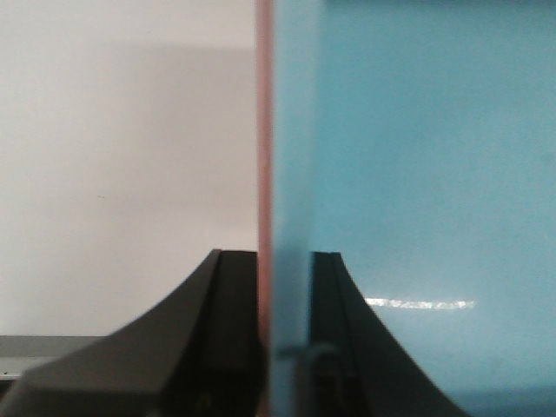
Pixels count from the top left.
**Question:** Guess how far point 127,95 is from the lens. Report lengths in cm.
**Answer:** 28.7 centimeters.

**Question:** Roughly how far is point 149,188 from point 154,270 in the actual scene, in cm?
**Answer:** 5.7 centimeters.

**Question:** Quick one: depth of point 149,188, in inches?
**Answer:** 11.7 inches.

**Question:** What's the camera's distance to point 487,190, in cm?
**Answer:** 18.1 centimeters.

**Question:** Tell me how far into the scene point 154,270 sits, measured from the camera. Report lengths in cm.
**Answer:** 29.9 centimeters.

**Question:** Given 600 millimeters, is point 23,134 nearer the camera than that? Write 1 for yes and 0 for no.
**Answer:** 1

